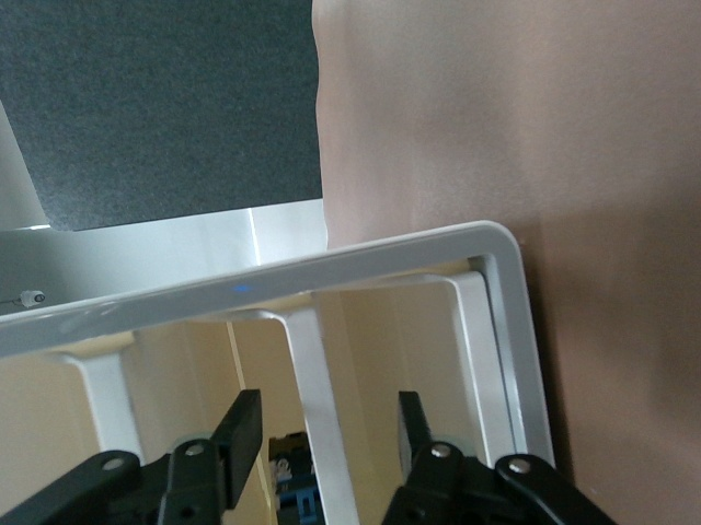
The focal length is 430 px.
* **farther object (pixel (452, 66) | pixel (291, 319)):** pixel (452, 66)
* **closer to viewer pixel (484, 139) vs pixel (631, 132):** pixel (631, 132)
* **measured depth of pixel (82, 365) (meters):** 0.135
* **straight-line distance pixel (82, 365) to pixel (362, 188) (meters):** 0.303
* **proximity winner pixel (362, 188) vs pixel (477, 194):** pixel (477, 194)
